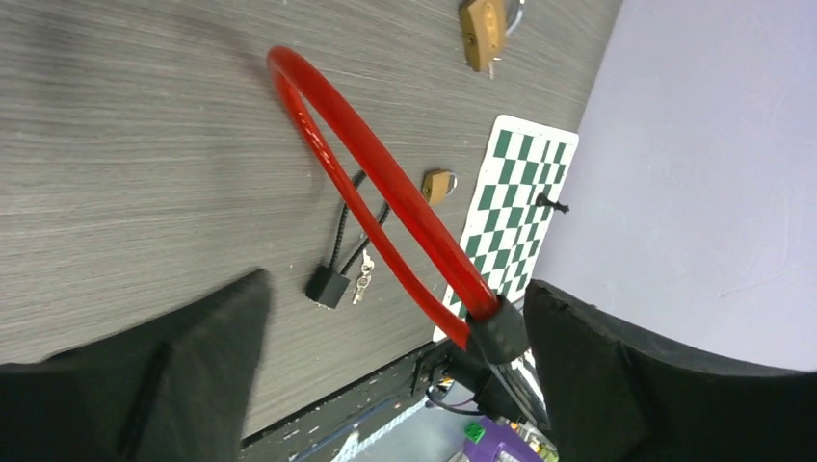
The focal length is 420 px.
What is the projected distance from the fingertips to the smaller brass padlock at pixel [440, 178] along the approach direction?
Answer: 253 mm
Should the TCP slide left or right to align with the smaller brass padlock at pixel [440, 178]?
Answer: right
